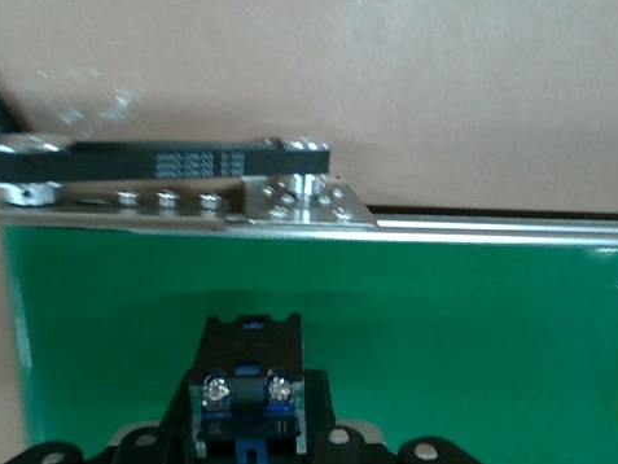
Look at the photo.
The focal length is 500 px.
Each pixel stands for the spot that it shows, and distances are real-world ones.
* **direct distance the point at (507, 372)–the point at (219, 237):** 13 cm
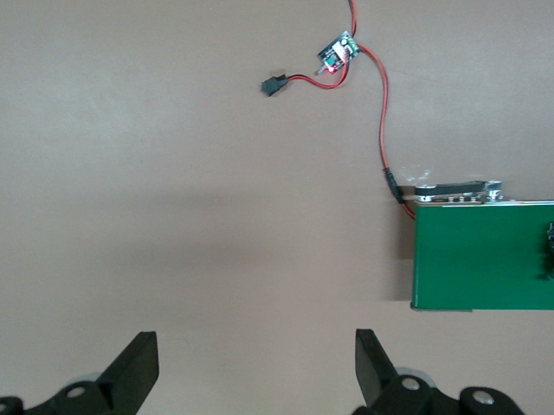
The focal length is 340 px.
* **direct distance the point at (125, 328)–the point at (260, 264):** 28 cm
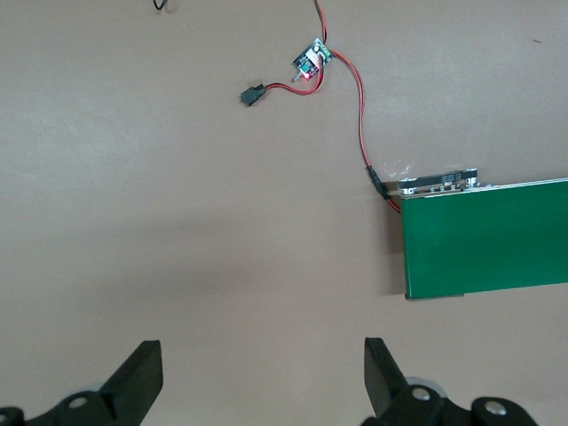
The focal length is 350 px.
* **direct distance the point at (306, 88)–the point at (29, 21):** 42 cm
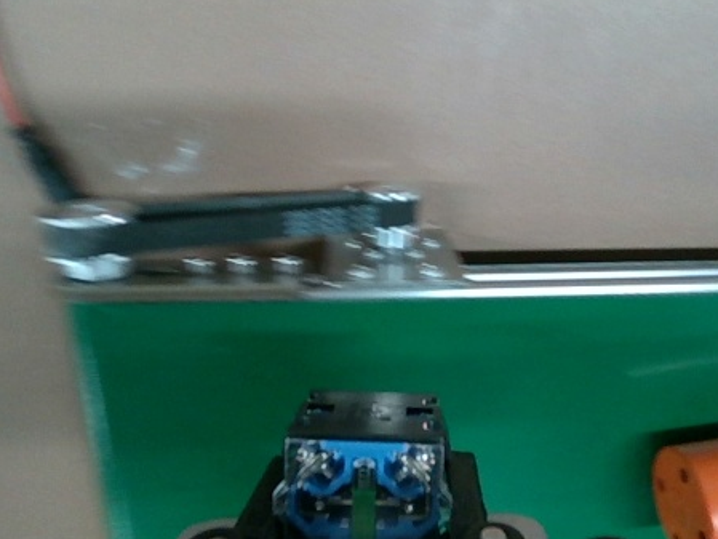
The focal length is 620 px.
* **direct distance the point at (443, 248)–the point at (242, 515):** 14 cm
